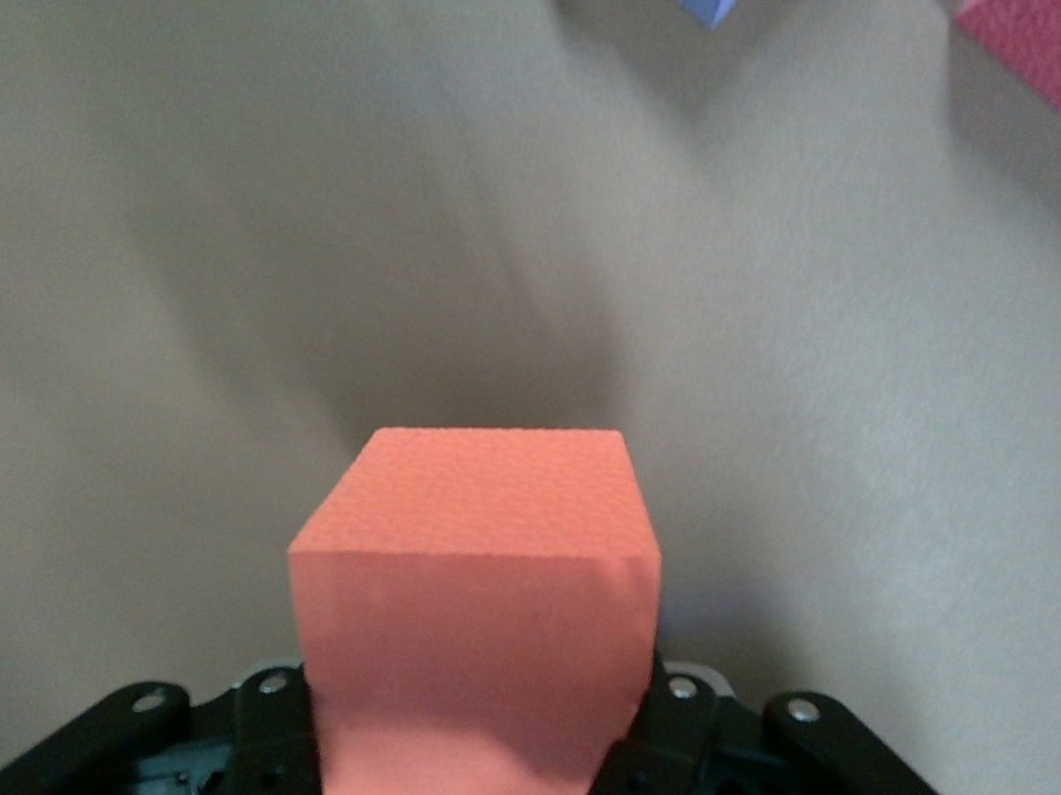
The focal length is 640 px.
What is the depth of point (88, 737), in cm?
9.7
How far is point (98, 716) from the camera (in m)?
0.102
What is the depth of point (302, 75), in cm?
19.6
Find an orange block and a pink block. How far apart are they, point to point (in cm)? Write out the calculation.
Orange block: at (476, 567), depth ≈ 9.8 cm
Pink block: at (1018, 32), depth ≈ 16.4 cm
Difference in the image plane ≈ 17.9 cm
Depth difference = 16.4 - 9.8 = 6.6 cm
Straight-line distance = √(difference in the image plane² + depth difference²) = √(17.9² + 6.6²) = 19.1 cm
